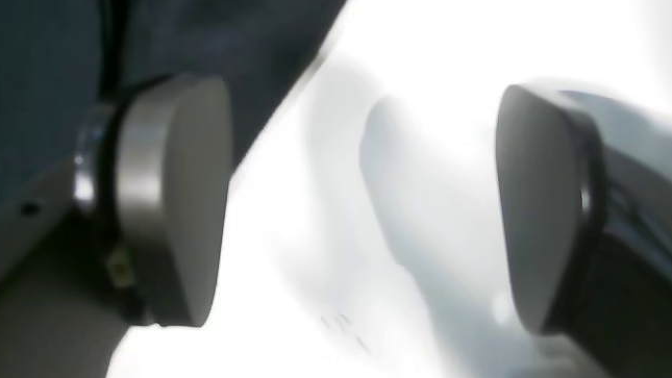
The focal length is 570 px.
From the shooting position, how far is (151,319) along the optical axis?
91 millimetres

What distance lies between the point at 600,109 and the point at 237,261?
0.369ft

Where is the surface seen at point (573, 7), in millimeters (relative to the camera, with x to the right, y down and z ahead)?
(46, -35, 108)

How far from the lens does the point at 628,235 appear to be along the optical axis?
0.233ft

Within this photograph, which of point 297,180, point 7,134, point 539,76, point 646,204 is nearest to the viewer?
point 646,204

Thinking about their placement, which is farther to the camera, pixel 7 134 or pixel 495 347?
pixel 7 134

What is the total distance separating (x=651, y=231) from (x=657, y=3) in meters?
0.052

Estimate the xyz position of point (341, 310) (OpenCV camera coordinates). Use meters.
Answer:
(0.002, 0.033, 0.157)

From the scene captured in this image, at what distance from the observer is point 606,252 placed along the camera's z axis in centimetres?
7.5

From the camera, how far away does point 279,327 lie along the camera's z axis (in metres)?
0.173

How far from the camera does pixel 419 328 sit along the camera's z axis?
0.470 feet

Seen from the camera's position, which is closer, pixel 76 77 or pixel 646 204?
pixel 646 204

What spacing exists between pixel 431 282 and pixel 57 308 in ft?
0.286

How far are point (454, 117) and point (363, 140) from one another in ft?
0.083

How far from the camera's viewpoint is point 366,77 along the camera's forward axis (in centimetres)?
13.8

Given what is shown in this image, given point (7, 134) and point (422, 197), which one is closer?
point (422, 197)

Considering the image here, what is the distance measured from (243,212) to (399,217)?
0.175ft

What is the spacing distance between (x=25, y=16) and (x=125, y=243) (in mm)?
186

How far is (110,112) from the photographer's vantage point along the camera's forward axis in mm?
83

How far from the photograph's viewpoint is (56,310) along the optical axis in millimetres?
75

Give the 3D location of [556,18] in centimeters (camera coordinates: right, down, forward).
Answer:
(4.4, -3.4, 11.0)

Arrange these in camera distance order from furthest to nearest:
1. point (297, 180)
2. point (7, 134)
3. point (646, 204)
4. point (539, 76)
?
point (7, 134) > point (297, 180) > point (539, 76) > point (646, 204)

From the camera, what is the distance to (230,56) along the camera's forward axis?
6.40 inches
